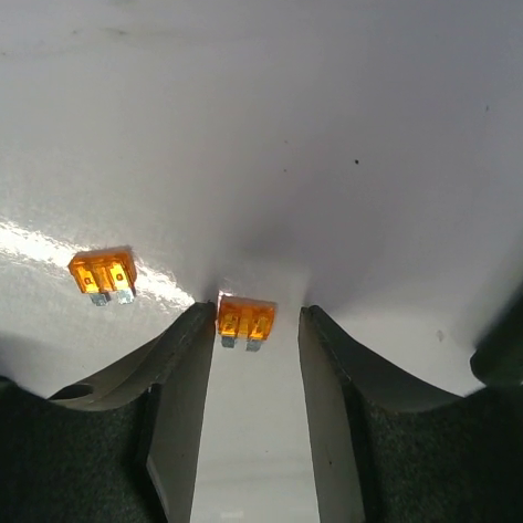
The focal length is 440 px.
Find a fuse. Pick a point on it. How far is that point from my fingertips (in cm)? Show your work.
Where the fingertips would meet: pixel (247, 313), depth ≈ 14.9 cm
Fuse: pixel (104, 273), depth ≈ 14.0 cm
Forward = object depth − fingertip depth = 14.0 − 14.9 = -0.9 cm
Right of the fingertips ≈ -4.6 cm
Down from the fingertips ≈ -1.4 cm
Total distance = √(forward² + right² + down²) = √((-0.9)² + (-4.6)² + (-1.4)²) = 4.9 cm
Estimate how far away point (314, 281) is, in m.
0.146
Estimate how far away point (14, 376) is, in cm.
16.7
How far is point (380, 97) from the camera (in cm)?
11.6
